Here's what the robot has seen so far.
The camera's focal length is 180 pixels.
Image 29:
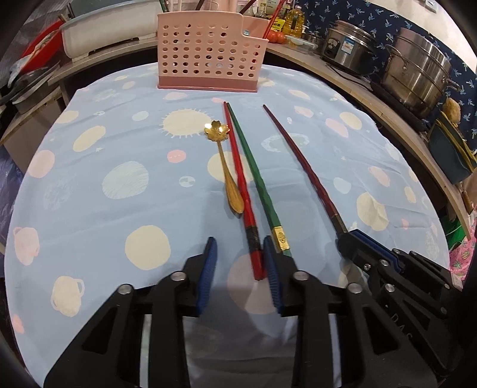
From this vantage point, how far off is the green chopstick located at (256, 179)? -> 168 millimetres
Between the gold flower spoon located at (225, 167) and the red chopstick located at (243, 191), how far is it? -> 32 millimetres
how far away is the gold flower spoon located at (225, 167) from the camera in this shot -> 173 millimetres
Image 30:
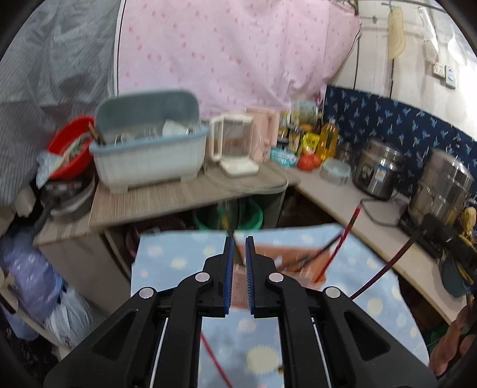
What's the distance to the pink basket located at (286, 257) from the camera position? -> 324 millimetres
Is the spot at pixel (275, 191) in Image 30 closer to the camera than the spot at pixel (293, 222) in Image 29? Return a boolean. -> false
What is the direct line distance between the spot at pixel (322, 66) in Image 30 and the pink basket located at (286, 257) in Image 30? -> 1191 millimetres
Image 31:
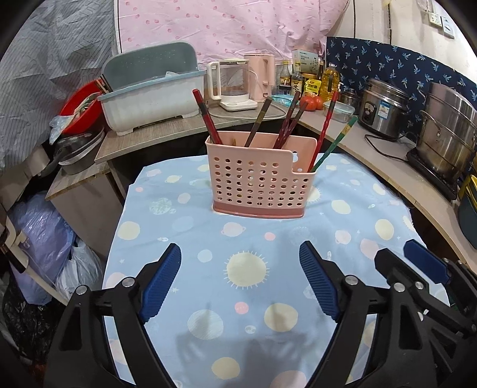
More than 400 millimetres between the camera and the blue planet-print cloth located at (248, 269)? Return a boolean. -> false
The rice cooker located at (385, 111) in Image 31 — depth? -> 551 millimetres
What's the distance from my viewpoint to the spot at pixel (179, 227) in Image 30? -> 800 millimetres
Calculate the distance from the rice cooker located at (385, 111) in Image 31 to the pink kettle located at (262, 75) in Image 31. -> 582 millimetres
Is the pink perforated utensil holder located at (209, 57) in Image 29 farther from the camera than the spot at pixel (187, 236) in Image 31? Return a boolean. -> false
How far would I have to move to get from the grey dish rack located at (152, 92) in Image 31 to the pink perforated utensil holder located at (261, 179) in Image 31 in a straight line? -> 494 millimetres
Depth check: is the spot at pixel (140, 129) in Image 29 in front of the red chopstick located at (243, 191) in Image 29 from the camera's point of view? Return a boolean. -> false
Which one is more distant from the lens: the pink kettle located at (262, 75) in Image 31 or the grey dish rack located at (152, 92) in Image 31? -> the pink kettle
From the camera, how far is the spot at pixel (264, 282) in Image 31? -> 253 millimetres
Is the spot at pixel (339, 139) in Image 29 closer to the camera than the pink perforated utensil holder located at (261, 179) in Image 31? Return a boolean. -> true
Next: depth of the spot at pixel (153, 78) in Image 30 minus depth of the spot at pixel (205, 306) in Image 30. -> 521 millimetres
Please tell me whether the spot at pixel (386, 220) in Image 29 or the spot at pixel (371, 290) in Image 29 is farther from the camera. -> the spot at pixel (386, 220) in Image 29
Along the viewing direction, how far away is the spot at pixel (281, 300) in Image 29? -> 68 millimetres
